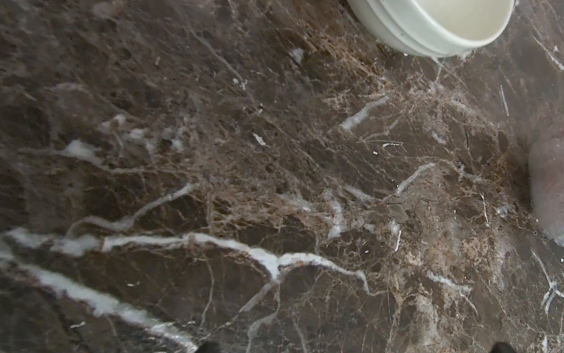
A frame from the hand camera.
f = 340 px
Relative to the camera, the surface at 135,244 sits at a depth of 152 mm.
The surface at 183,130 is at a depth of 162 mm.
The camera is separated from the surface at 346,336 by 185 mm.
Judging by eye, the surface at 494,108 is 258 mm from the camera.
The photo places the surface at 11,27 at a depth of 143 mm.
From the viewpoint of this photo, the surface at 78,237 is 145 mm away.
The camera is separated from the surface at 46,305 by 140 mm.
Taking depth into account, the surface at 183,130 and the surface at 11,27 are 63 mm apart.
